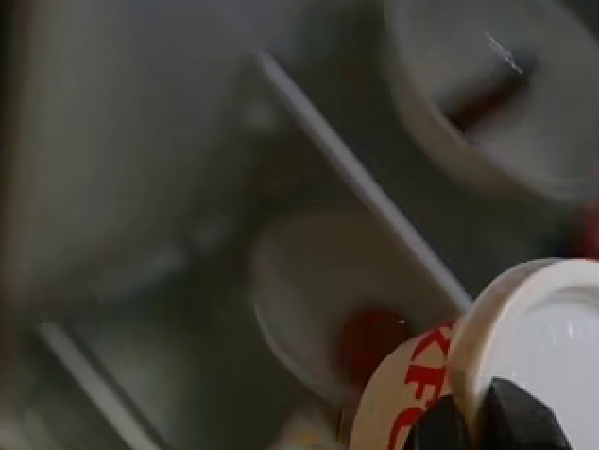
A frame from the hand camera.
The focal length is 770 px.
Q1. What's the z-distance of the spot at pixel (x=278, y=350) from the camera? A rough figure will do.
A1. 51 centimeters.

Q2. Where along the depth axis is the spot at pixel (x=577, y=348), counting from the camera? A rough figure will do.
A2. 13 centimeters.

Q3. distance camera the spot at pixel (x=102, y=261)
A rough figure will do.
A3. 50 centimeters.

